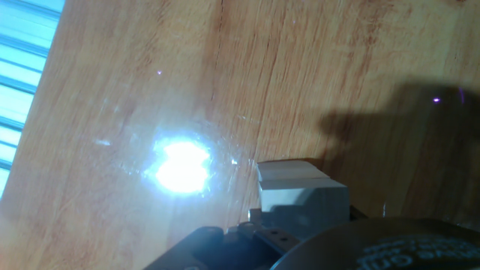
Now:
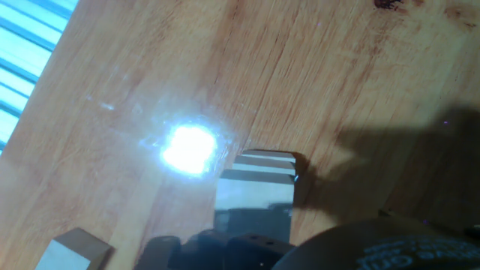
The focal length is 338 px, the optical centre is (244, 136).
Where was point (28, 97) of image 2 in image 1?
[17, 147]
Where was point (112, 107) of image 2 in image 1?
[108, 142]
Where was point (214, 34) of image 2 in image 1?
[202, 50]
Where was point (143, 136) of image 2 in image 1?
[146, 167]
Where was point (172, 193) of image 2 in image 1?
[186, 222]
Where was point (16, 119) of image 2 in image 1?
[7, 172]
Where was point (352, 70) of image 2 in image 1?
[350, 64]
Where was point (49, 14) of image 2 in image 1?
[25, 55]
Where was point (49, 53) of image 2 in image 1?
[32, 96]
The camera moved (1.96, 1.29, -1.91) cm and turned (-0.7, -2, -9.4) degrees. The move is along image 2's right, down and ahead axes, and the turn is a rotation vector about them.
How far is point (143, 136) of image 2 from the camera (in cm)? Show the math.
Match in image 1: (146, 167)
Lens distortion: small
Without the rotation = (146, 167) rotated by (0.7, 2, 9.4) degrees = (155, 147)
Disparity in x = 155 − 143 = 12 px
Pixels from centre = 155 − 244 = -89 px
Depth = (focal length × move right − pixels from centre × move ahead) / disparity = (338 × 1.96 − (-89) × (-1.91)) / 12 = (662.48 − 169.99) / 12 = 492.49 / 12 = 41.0 cm
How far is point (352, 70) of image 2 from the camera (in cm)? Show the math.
Match in image 1: (350, 64)
Lens distortion: small
Without the rotation = (350, 64) rotated by (0.7, 2, 9.4) degrees = (374, 78)
Disparity in x = 374 − 352 = 22 px
Pixels from centre = 374 − 244 = 130 px
Depth = (focal length × move right − pixels from centre × move ahead) / disparity = (338 × 1.96 − 130 × (-1.91)) / 22 = (662.48 − (-248.3)) / 22 = 910.78 / 22 = 41.4 cm
